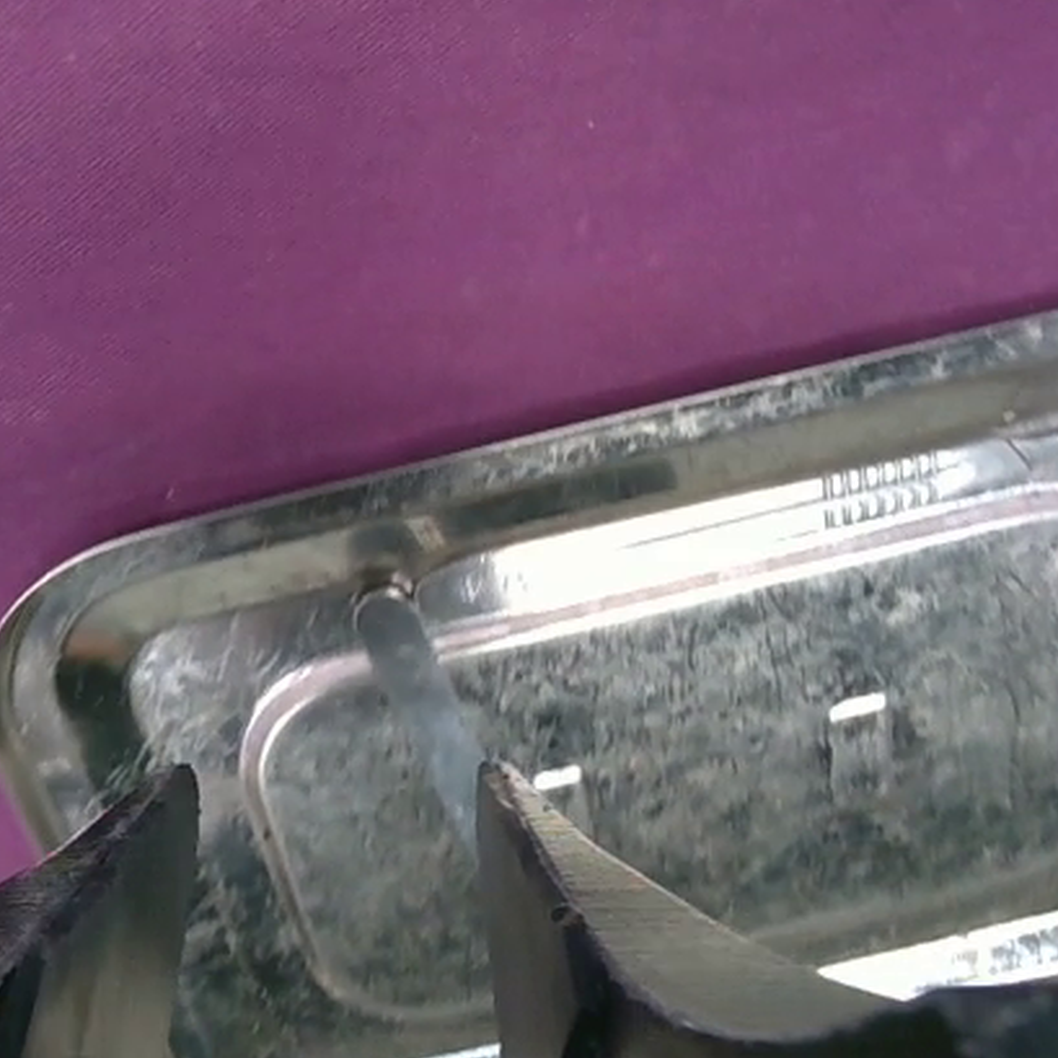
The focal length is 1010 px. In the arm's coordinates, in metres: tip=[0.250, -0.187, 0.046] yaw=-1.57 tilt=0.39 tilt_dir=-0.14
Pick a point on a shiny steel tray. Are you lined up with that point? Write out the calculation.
Shiny steel tray: pixel (839, 640)
Where the gripper would land: (335, 665)
Error right in the image ≈ 0.091 m
Error up in the image ≈ 0.003 m
Image right, in the arm's axes = (cos(yaw), sin(yaw)) = (cos(-1.57), sin(-1.57)) = (0.001, -1.000)
Image up, in the arm's axes = (-sin(yaw), cos(yaw)) = (1.000, 0.001)
Move = error right × image right + error up × image up = 0.091 × (0.001, -1.000) + 0.003 × (1.000, 0.001) = (0.003, -0.091) m
Goal = tip + move = (0.250, -0.187) + (0.003, -0.091) = (0.253, -0.278) m
Distance to move = √(0.003² + (-0.091)²) = 0.091 m
Lined up (within 0.02 m)? 0.091 ≥ 0.02, so no
